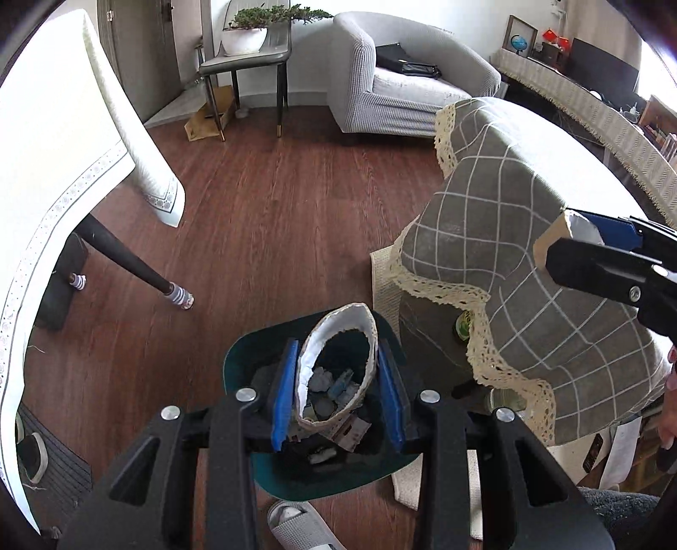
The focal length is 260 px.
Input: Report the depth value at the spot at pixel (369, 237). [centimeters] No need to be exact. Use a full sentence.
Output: Seen from the camera, the spot at pixel (369, 237) lies at a depth of 79 centimeters.
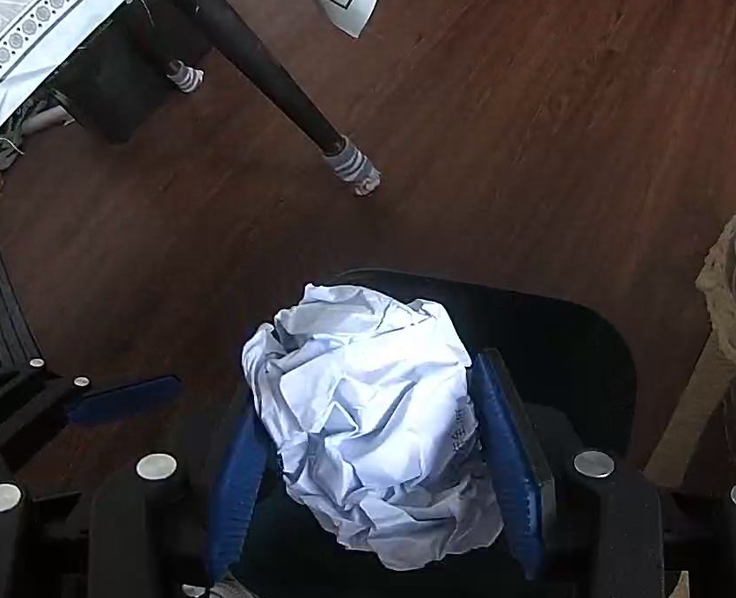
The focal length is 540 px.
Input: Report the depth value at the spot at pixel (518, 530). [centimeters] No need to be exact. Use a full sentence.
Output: Seen from the camera, the spot at pixel (518, 530) lies at a depth of 8 centimeters.
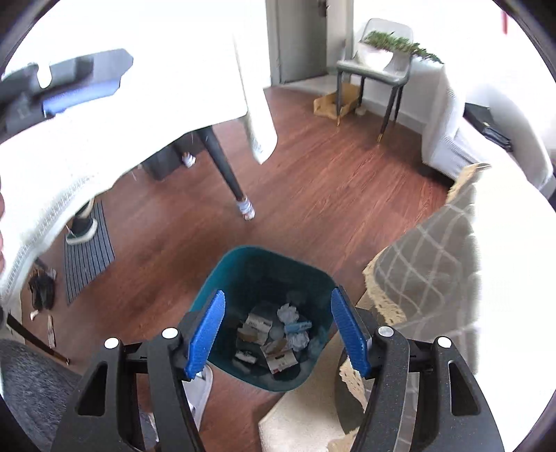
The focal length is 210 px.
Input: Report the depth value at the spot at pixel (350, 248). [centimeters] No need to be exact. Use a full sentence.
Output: Seen from the camera, the spot at pixel (350, 248) lies at a depth of 70 centimeters.
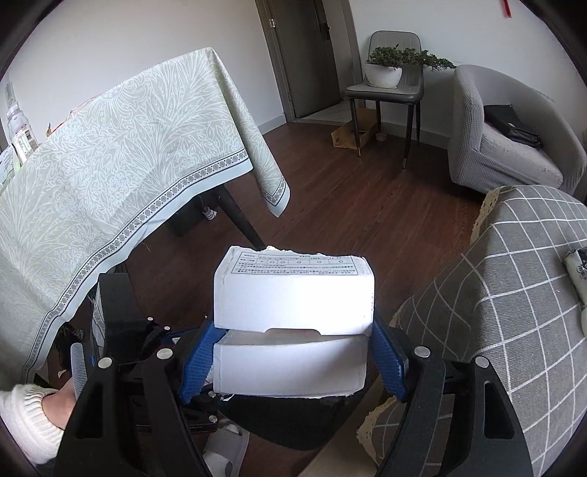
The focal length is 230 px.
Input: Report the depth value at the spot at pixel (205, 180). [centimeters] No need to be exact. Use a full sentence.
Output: Seen from the camera, the spot at pixel (205, 180) lies at a depth of 42 centimeters.
